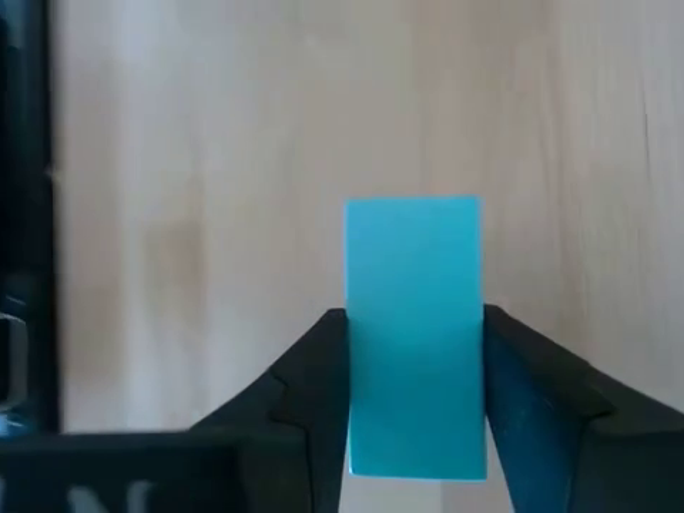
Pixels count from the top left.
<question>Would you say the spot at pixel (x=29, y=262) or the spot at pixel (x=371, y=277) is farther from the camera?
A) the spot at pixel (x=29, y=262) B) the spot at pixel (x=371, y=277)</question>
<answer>A)</answer>
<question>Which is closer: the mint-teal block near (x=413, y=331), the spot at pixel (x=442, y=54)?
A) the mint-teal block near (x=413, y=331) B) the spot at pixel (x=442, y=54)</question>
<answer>A)</answer>
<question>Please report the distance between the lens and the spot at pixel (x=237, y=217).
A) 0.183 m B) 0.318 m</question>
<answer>A)</answer>
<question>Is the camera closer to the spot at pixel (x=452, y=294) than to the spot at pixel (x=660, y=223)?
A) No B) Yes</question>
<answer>B)</answer>
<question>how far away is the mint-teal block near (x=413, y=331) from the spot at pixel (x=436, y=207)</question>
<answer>0.027 m.</answer>
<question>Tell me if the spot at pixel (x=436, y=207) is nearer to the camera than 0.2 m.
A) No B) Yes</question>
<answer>B)</answer>
